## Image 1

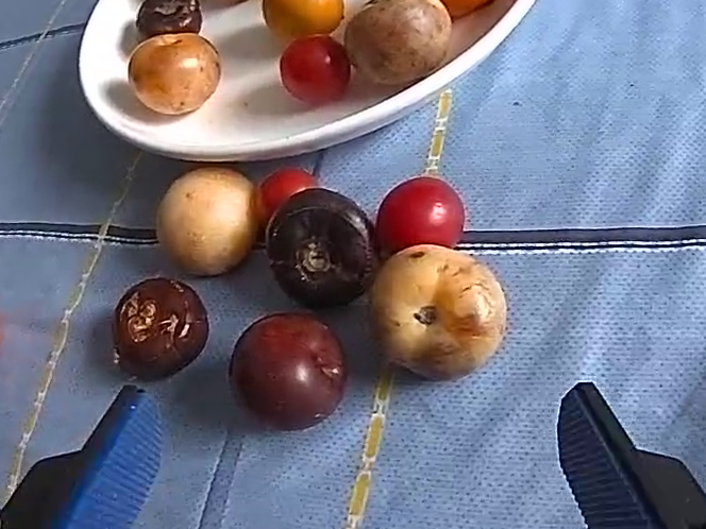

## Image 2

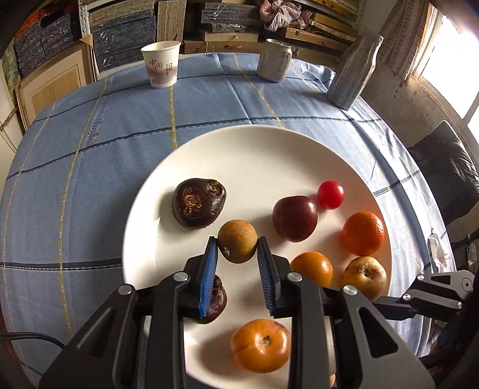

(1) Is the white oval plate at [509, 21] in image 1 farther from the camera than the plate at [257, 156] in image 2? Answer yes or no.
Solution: Yes
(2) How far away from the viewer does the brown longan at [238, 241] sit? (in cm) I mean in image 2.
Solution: 10.9
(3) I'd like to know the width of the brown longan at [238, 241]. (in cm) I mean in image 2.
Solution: 2.5
